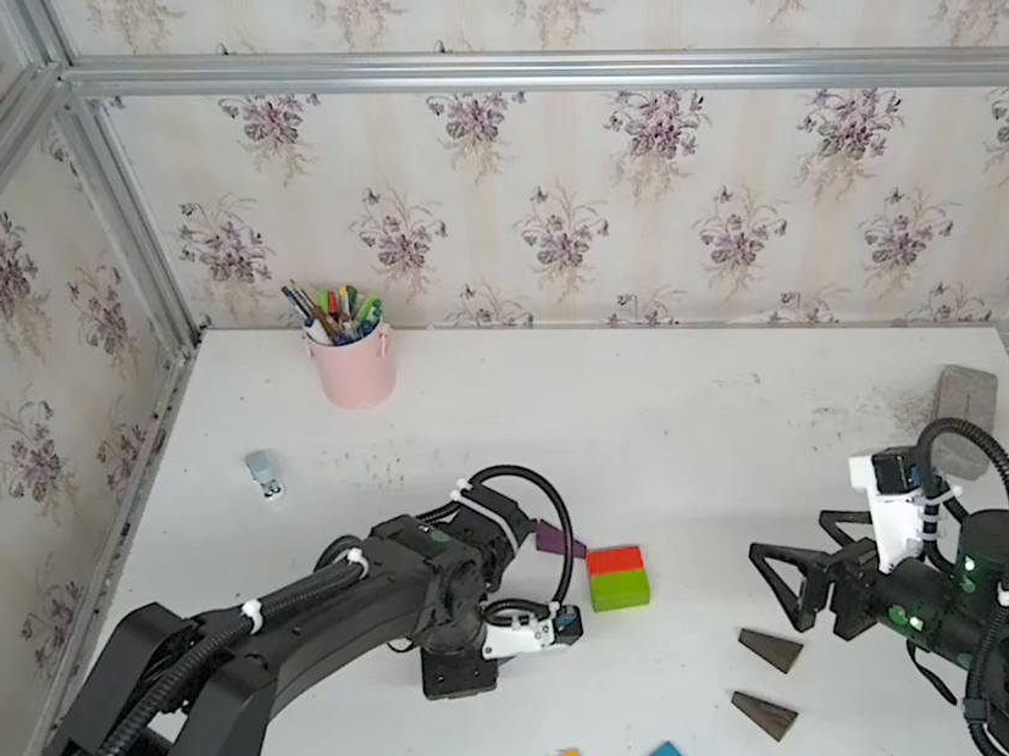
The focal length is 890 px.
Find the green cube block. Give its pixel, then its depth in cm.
(613, 591), 95.4 cm
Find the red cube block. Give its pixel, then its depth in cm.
(606, 561), 97.1 cm
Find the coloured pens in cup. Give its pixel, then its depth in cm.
(342, 317), 107.2 cm
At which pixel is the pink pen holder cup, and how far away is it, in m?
(355, 374), 1.099 m
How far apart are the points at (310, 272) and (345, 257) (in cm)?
6.0
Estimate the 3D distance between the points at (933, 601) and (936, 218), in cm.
67.2
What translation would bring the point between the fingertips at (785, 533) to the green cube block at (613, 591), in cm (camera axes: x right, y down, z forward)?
-14.2, 8.8, 19.1
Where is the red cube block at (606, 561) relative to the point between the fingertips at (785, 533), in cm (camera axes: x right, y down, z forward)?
-14.8, 5.8, 20.8
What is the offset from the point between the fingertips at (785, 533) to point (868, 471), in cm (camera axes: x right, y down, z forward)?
4.3, -5.9, -9.0
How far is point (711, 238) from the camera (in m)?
1.168
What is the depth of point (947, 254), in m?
1.197
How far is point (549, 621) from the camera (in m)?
0.801
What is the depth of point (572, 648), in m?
0.827
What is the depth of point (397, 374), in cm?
117.4
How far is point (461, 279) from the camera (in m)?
1.203
